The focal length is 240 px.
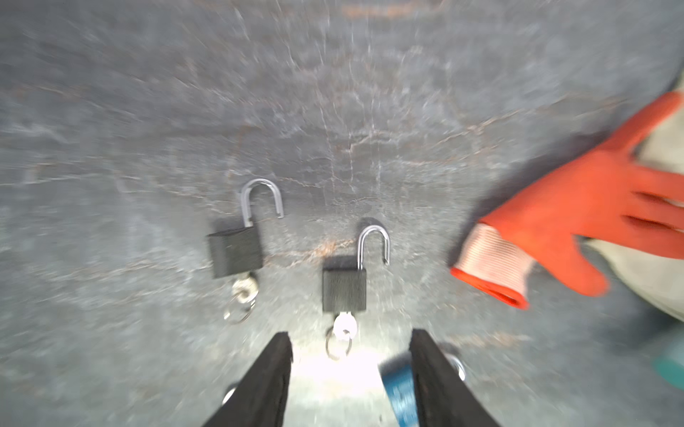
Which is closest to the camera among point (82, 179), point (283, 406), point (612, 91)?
point (283, 406)

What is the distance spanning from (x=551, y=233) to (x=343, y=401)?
0.192 meters

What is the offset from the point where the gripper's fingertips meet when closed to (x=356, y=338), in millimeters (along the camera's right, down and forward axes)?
(9, 41, 90)

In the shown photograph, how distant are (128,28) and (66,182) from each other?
105 millimetres

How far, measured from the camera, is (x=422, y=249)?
189 millimetres

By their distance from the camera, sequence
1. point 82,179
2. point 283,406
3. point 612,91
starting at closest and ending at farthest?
point 283,406 < point 82,179 < point 612,91

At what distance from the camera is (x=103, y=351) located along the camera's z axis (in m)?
0.164

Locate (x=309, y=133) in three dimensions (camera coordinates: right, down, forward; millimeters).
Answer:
(-27, -53, 178)

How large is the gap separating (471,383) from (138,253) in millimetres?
269

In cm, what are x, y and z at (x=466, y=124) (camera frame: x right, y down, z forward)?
(9.6, -6.5, 19.2)

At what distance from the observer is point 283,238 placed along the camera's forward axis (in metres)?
0.177

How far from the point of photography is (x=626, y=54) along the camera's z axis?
0.209 metres

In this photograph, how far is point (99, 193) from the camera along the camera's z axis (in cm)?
16.2

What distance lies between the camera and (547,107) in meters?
0.200

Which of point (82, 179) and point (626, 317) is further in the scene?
point (626, 317)

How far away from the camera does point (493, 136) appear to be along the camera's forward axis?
0.639ft

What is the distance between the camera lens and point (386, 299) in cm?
18.7

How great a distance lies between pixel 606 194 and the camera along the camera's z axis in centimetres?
17.3

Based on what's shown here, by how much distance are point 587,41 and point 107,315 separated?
0.422 m

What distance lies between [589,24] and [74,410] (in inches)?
18.89

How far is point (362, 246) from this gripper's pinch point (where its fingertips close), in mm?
89

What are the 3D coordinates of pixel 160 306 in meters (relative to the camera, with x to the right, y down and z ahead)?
(-0.130, 0.063, 0.168)

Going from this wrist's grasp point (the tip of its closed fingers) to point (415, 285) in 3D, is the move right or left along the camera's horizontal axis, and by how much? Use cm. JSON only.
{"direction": "right", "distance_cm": 5.6}

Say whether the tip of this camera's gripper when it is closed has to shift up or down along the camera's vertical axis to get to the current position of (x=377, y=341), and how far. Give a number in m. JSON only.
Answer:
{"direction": "down", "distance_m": 0.044}

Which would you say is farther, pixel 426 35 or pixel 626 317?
pixel 626 317

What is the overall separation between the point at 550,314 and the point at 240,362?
253 millimetres
